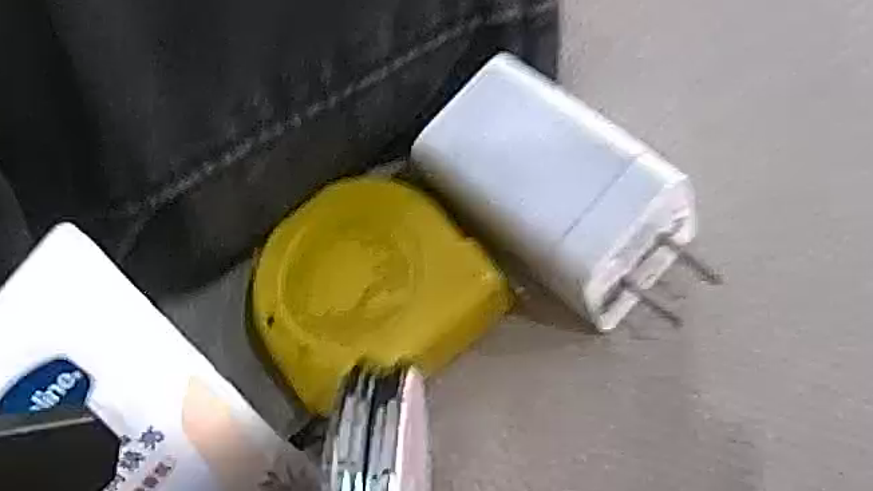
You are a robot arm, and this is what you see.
Looking at this photo, which side of the white charger plug holds the yellow round tape measure, left or right? left
A cursor meant for the yellow round tape measure was placed on the white charger plug by mistake. Which direction, as seen in this photo, corrects it: left or right? left
